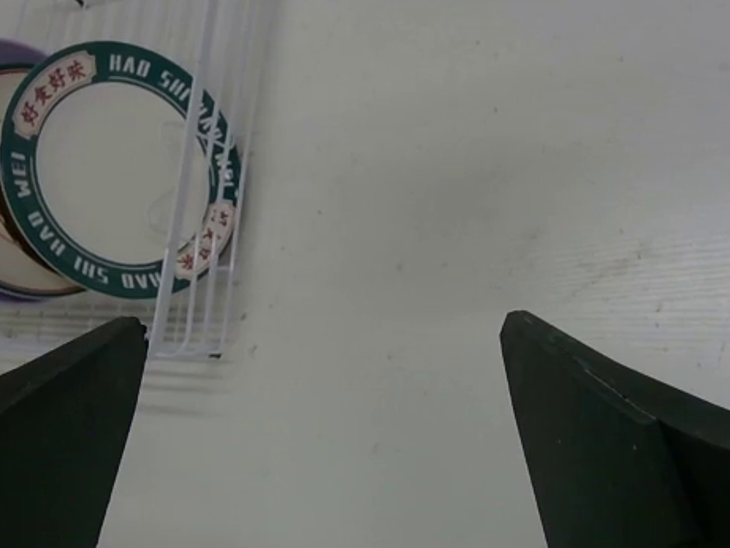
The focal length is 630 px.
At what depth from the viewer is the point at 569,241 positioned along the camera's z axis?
0.41 meters

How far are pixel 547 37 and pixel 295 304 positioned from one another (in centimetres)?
26.6

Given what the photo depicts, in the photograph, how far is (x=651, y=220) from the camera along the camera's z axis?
15.34 inches

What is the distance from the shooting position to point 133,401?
139 millimetres

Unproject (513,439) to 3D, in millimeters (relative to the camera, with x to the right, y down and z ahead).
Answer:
(91, 101, 390)

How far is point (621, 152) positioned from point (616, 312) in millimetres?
105

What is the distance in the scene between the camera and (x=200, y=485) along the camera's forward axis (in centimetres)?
46.2

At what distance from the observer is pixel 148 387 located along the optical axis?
0.50 meters

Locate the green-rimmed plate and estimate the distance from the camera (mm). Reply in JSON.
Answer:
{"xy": [106, 171], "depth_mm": 423}

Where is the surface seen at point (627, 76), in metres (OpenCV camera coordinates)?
(0.175, -0.132, 0.415)

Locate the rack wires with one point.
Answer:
(200, 76)

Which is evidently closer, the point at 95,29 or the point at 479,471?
the point at 479,471

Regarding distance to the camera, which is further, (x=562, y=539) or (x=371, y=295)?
(x=371, y=295)

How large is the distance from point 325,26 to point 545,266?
0.28 m

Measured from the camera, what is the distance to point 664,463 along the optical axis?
0.08m

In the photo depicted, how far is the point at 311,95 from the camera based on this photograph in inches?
20.00

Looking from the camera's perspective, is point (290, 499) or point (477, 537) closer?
point (477, 537)

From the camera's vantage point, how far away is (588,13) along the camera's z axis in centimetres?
43.6

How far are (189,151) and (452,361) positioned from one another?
23.3 cm
